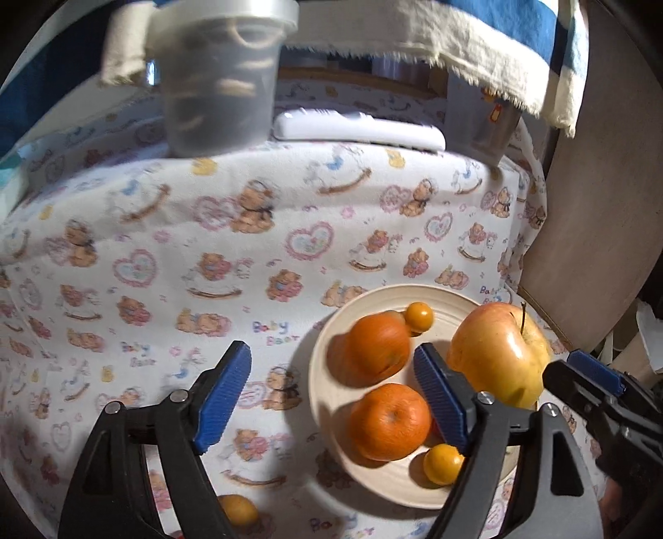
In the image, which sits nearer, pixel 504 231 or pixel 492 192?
pixel 492 192

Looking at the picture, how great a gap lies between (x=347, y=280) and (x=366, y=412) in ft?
0.41

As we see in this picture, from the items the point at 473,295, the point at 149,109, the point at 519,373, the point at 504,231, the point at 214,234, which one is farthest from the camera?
the point at 473,295

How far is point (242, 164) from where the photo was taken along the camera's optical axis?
0.449ft

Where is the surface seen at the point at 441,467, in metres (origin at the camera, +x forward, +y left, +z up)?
(0.113, -0.069, -0.118)

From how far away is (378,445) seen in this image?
119mm

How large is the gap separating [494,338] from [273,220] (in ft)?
0.54

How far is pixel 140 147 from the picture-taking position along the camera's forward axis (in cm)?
16.0

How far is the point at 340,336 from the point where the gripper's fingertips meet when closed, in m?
0.07

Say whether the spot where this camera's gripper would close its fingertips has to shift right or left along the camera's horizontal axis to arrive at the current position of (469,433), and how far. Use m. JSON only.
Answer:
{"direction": "right", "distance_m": 0.042}

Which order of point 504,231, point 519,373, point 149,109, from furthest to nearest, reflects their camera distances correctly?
1. point 504,231
2. point 149,109
3. point 519,373

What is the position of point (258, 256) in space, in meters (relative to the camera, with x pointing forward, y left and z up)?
(0.178, 0.051, 0.014)

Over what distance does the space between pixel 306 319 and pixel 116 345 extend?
0.618 feet

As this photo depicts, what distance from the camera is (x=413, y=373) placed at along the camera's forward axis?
0.19 metres

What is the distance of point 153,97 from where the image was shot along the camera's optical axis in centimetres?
17.5

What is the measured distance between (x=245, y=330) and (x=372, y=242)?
5.26 inches

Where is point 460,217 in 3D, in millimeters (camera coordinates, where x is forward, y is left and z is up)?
(235, -135, 62)

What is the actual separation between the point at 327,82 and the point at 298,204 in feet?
0.67

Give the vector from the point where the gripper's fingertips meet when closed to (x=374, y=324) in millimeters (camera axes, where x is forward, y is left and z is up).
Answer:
(51, -33, 0)

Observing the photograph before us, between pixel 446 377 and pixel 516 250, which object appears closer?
pixel 446 377

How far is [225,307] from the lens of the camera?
0.20m

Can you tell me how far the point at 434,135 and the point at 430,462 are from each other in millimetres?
242

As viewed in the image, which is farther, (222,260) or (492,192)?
(492,192)

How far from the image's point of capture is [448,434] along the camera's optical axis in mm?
67

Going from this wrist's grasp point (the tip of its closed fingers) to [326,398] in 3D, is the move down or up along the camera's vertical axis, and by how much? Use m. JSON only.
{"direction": "down", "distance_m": 0.048}

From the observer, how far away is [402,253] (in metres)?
0.23

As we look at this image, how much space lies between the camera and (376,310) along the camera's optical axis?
0.23 meters
